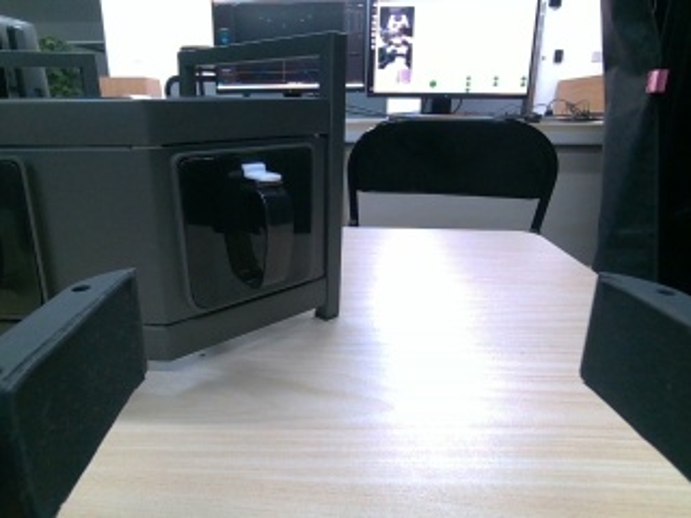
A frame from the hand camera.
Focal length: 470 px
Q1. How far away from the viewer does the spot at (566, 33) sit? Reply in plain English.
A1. Approximately 11.9 ft.

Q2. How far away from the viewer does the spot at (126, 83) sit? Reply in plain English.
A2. Approximately 12.1 ft.

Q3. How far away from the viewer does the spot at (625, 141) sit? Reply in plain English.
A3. Approximately 4.2 ft.

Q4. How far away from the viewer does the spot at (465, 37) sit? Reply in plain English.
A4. Approximately 5.8 ft.

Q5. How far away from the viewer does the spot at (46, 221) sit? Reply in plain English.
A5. Approximately 0.6 ft.

